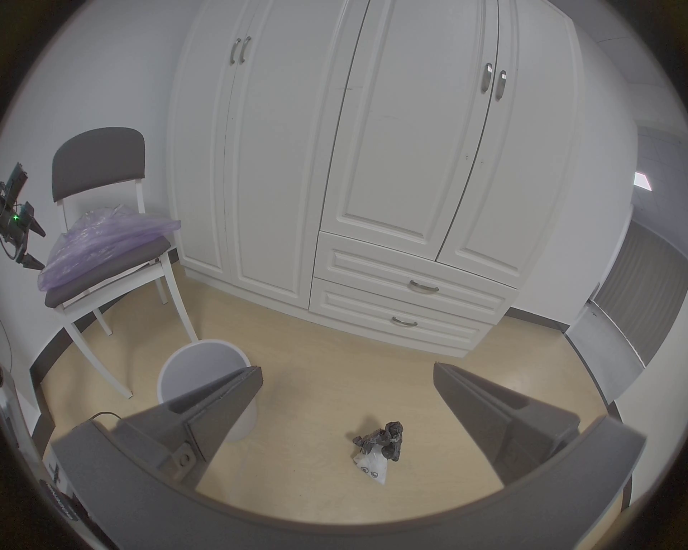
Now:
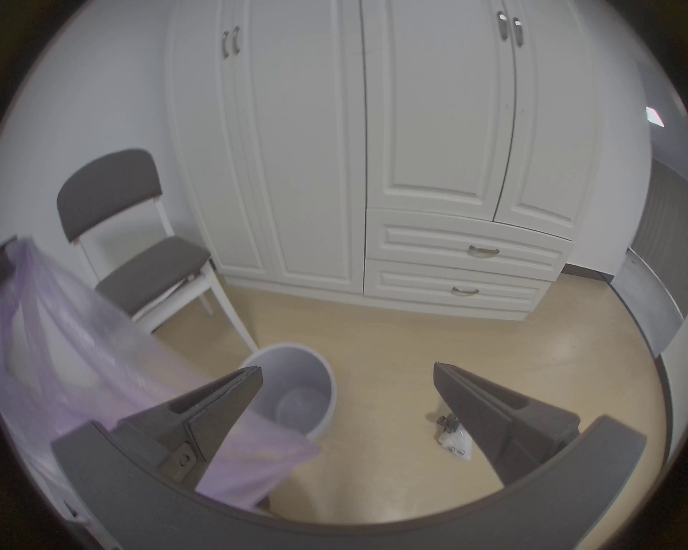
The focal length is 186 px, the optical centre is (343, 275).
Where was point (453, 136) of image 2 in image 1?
[408, 179]
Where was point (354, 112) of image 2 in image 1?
[323, 143]
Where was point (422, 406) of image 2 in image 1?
[343, 424]
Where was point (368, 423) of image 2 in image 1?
[288, 431]
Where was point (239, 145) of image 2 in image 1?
[221, 149]
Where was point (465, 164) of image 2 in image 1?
[415, 205]
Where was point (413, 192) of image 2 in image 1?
[363, 224]
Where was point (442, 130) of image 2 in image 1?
[398, 171]
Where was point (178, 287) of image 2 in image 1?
[138, 268]
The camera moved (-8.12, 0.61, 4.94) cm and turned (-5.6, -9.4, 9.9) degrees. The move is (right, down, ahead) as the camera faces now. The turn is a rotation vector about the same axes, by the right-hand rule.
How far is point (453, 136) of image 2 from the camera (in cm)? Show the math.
Match in image 1: (408, 179)
Lens distortion: too large to triangulate
Depth ≈ 36.8 cm
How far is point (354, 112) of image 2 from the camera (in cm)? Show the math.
Match in image 1: (323, 143)
Lens distortion: too large to triangulate
Depth ≈ 38.7 cm
